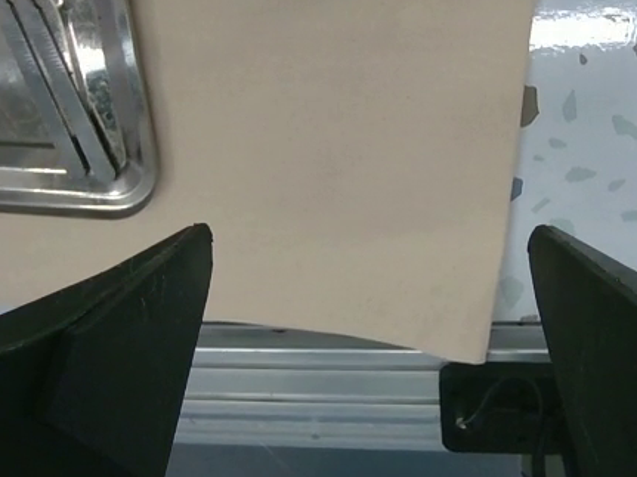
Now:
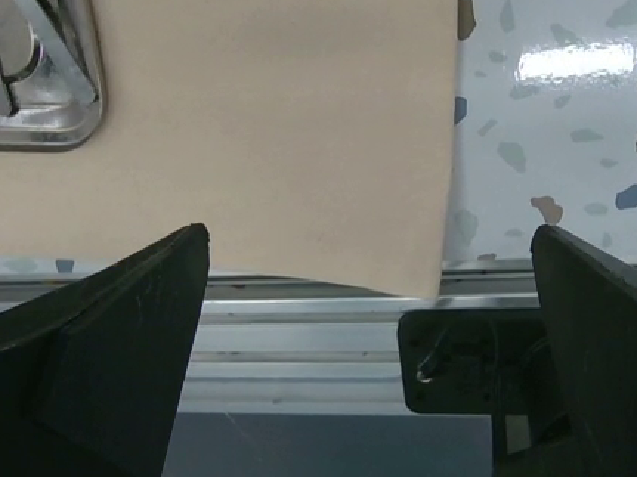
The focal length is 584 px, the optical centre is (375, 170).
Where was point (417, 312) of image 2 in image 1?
[459, 365]
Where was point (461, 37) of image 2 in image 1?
[523, 124]
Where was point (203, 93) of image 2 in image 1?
[258, 167]
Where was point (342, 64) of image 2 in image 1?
[402, 145]
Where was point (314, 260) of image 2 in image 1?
[362, 320]
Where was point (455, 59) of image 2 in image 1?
[516, 143]
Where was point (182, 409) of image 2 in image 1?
[222, 442]
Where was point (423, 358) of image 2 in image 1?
[462, 405]
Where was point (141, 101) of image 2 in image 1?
[193, 171]
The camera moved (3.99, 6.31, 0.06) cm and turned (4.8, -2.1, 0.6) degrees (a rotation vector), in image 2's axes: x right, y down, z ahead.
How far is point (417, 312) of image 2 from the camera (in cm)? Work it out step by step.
Match in image 1: (459, 365)
Lens distortion: small
Corrected for the turn = (459, 365) rotated by (-4.8, 2.1, -0.6) degrees = (486, 421)
Shift in y = 421 - 312 = 109 px
Pixels from centre = 421 - 170 = 251 px
Depth = (focal length * move down - pixels from centre * move ahead) / shift = (584 * 6.31 - 251 * 0.06) / 109 = (3685.04 - 15.06) / 109 = 3669.98 / 109 = 33.7 cm
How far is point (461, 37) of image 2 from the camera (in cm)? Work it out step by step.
Match in image 1: (523, 124)
Lens distortion: small
Corrected for the turn = (523, 124) rotated by (-4.8, 2.1, -0.6) degrees = (545, 171)
Shift in y = 171 - 37 = 134 px
Pixels from centre = 171 - 170 = 1 px
Depth = (focal length * move down - pixels from centre * move ahead) / shift = (584 * 6.31 - 1 * 0.06) / 134 = (3685.04 - 0.06) / 134 = 3684.98 / 134 = 27.5 cm
